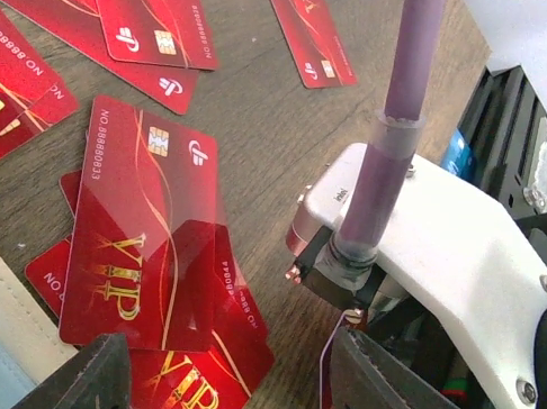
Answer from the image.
- If a marble started at the red VIP card at [140, 279] and rolled straight toward the right edge of the photo, would it cross the photo's centre line?
= yes
- If the wrist turned the camera toward the red VIP card at [140, 279], would it be turning right or left?
= left
